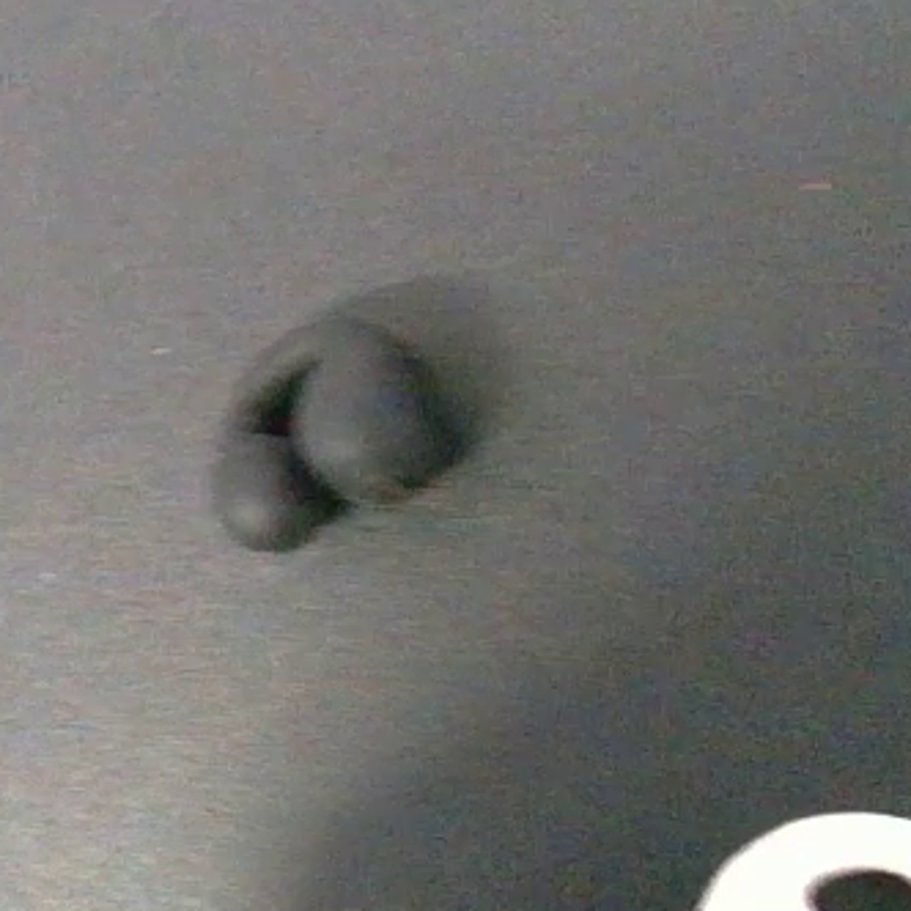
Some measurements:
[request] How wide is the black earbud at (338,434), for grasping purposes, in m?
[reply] 0.025
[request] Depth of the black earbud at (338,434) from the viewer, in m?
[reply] 0.115
